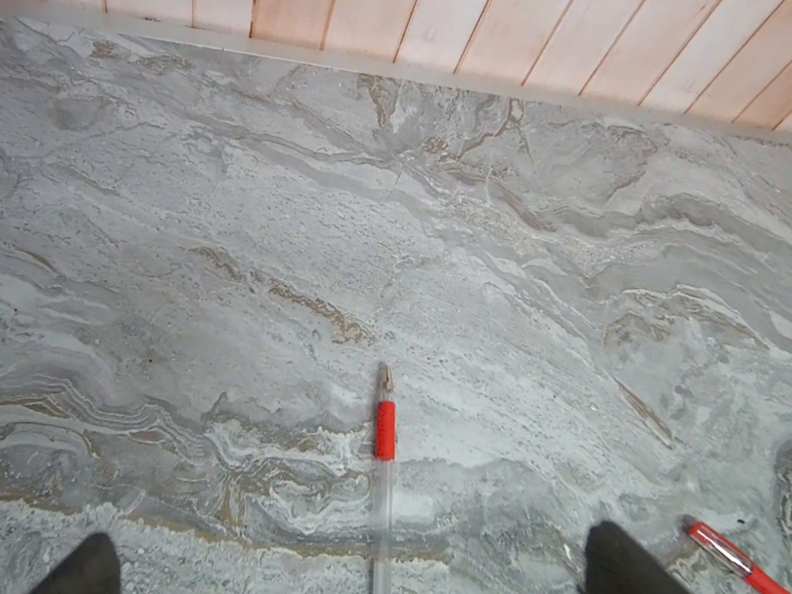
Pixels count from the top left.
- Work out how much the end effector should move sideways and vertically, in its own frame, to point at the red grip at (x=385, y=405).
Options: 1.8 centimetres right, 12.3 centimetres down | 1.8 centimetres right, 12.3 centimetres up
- 1.8 centimetres right, 12.3 centimetres down
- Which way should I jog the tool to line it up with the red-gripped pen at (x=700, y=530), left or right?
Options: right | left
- right
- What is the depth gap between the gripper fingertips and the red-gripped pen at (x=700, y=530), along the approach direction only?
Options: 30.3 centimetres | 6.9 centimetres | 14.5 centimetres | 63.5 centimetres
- 14.5 centimetres
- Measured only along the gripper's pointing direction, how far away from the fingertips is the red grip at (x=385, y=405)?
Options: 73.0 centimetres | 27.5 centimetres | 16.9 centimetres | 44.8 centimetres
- 16.9 centimetres
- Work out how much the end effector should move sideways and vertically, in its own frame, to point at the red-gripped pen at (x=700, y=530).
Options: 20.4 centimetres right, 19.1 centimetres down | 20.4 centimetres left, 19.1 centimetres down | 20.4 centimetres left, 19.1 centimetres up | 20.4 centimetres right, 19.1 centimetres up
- 20.4 centimetres right, 19.1 centimetres down
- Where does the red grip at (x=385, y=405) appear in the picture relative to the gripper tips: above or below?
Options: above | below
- above
